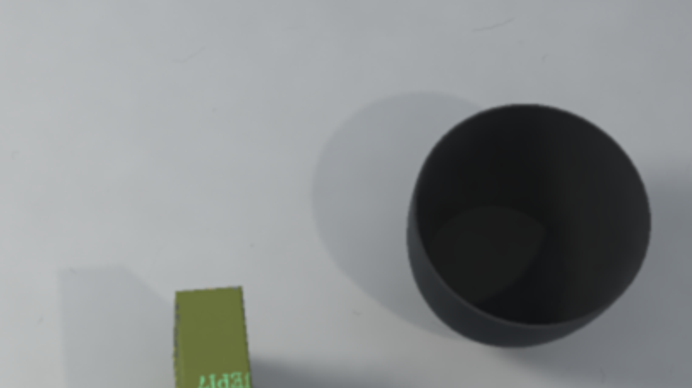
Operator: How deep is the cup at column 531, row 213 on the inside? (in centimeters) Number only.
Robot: 7.3
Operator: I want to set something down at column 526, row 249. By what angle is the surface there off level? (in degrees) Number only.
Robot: 0
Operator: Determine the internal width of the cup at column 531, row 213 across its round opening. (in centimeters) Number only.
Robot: 9.0
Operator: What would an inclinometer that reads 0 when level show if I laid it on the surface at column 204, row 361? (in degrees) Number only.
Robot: 0
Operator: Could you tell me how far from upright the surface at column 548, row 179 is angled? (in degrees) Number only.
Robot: 16
